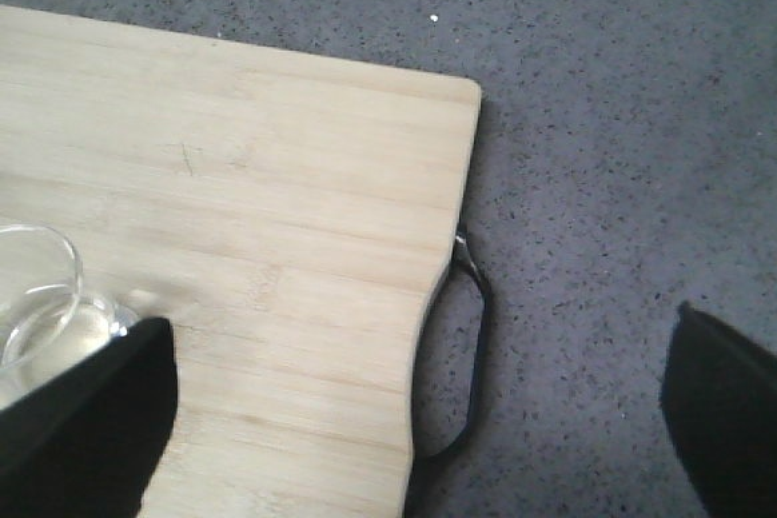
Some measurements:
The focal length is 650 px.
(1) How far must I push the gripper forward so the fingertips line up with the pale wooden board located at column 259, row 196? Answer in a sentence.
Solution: Along the gripper's pointing direction, the pale wooden board lies ahead of the fingertips by 6.5 in.
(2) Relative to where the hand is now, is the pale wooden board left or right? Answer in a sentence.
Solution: Relative to my fingers, the pale wooden board is on my left.
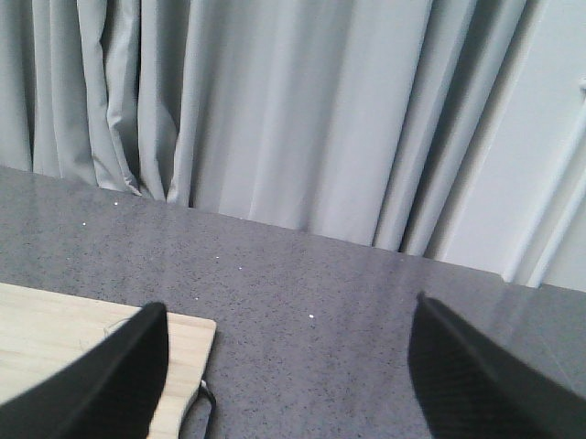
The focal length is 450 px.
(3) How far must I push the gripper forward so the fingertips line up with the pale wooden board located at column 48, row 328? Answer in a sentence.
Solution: Along the gripper's pointing direction, the pale wooden board lies ahead of the fingertips by 11.7 in.
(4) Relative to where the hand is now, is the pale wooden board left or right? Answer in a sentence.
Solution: Relative to my fingers, the pale wooden board is on my left.
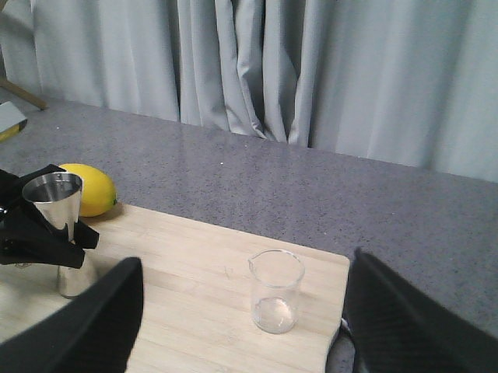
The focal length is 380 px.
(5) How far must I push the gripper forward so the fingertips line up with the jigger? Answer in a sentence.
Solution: Along the gripper's pointing direction, the jigger lies ahead of the fingertips by 8.6 in.
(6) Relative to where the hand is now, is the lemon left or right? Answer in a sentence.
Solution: Relative to my fingers, the lemon is on my left.
